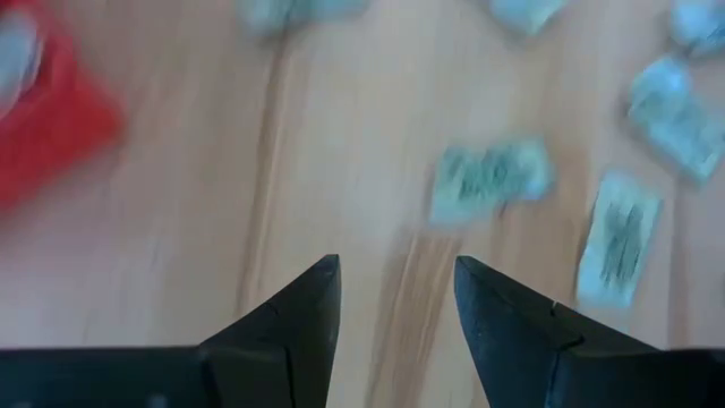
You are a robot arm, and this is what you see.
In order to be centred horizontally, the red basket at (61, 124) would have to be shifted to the right.
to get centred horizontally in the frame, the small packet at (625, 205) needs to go left.
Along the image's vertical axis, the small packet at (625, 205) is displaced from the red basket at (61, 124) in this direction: down.
